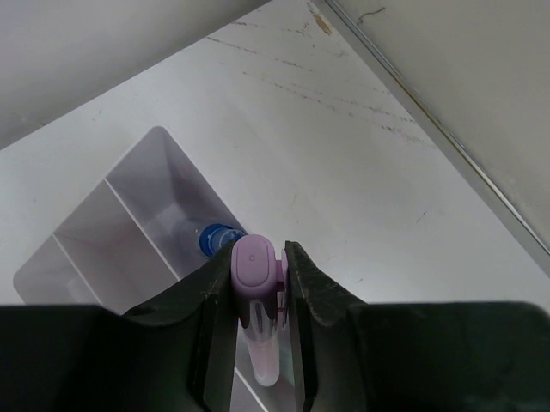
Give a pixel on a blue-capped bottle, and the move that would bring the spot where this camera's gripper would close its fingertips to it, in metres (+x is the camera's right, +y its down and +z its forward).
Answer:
[216, 238], offset (-0.030, 0.000, 0.051)

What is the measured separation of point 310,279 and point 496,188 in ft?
1.154

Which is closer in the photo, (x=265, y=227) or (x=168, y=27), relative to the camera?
(x=265, y=227)

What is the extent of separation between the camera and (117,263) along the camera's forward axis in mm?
298

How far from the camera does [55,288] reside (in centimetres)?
27.5

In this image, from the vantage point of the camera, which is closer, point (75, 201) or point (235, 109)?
point (75, 201)

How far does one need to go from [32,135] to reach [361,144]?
32.8cm

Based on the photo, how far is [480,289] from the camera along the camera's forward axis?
1.074ft

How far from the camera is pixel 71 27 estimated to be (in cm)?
30.1

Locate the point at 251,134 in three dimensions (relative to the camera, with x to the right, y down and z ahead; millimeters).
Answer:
(-27, -78, 344)

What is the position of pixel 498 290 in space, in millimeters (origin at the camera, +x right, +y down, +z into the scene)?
(218, 79, 329)

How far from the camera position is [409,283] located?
1.058ft

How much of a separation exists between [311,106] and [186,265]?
207 mm

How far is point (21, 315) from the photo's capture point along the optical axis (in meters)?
0.034

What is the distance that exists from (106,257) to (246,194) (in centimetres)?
13.6

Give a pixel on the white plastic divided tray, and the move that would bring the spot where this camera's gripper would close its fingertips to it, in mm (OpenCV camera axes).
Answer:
[129, 193], offset (-100, -28, 89)

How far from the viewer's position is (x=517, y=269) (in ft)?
1.100

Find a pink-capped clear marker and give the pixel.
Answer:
(254, 273)

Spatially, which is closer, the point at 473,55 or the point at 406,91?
the point at 473,55

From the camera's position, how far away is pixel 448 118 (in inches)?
14.61
